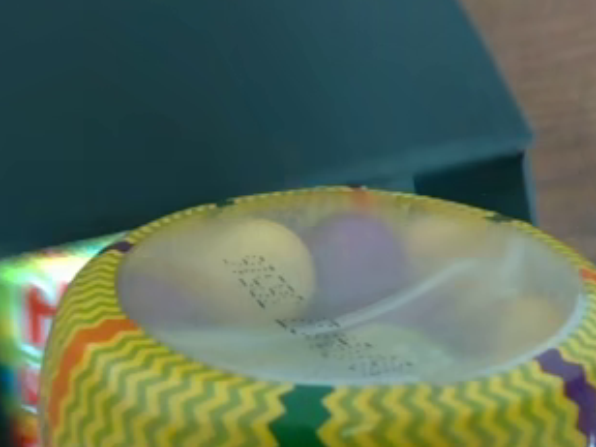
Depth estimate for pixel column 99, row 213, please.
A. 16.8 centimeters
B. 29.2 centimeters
A. 16.8 centimeters
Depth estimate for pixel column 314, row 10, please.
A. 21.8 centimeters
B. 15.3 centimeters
A. 21.8 centimeters
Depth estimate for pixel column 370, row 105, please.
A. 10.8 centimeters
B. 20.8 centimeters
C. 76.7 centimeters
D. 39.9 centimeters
B. 20.8 centimeters
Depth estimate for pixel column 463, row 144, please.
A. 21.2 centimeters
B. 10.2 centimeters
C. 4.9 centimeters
A. 21.2 centimeters
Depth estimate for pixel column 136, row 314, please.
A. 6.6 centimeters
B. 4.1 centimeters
A. 6.6 centimeters
